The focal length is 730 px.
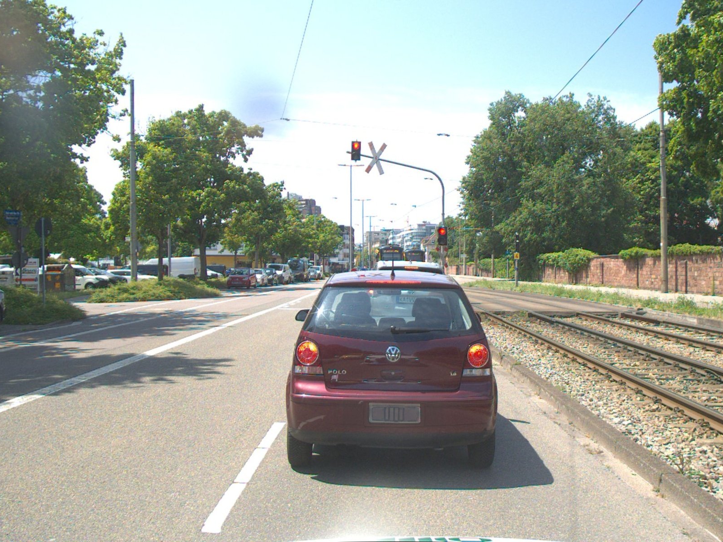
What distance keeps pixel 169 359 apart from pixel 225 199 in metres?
37.0

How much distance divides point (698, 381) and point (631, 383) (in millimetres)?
1091

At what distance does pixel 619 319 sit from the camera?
22.8 m

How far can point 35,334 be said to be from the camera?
59.5ft

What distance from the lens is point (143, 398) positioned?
8.40 meters

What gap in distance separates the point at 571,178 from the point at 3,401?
65.4m

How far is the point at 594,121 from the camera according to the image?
231 ft

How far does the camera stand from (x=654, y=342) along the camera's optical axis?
15.3m

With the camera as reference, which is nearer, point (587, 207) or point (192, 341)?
point (192, 341)

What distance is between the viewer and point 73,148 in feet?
80.8

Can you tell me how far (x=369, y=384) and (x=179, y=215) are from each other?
37.0 m

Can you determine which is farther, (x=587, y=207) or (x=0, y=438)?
(x=587, y=207)

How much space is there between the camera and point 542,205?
66922 mm

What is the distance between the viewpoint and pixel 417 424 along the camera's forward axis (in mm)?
5051

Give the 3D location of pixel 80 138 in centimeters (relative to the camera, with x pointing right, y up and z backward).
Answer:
(-835, 375, -2212)

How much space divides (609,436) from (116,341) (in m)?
11.6

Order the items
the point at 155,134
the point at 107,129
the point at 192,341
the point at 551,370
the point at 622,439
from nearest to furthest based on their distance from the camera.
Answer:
1. the point at 622,439
2. the point at 551,370
3. the point at 192,341
4. the point at 107,129
5. the point at 155,134

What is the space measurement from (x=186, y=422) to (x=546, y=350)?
27.7 feet

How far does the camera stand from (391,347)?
17.0 ft

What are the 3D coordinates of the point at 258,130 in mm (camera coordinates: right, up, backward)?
(-7346, 9553, -52486)

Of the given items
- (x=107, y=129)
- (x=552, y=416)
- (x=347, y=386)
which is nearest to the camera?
(x=347, y=386)

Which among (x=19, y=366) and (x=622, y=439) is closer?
(x=622, y=439)

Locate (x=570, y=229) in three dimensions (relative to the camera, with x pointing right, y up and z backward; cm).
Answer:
(1968, 373, -6772)
